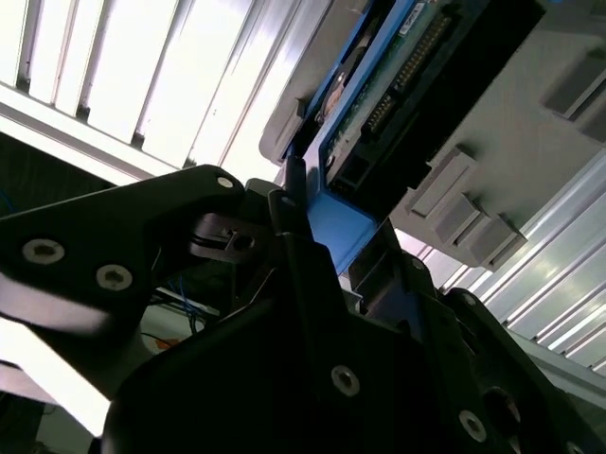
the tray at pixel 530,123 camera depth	24.9cm
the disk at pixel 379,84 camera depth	11.2cm
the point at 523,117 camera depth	24.7cm
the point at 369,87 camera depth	12.2cm
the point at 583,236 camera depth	30.0cm
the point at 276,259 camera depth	9.1cm
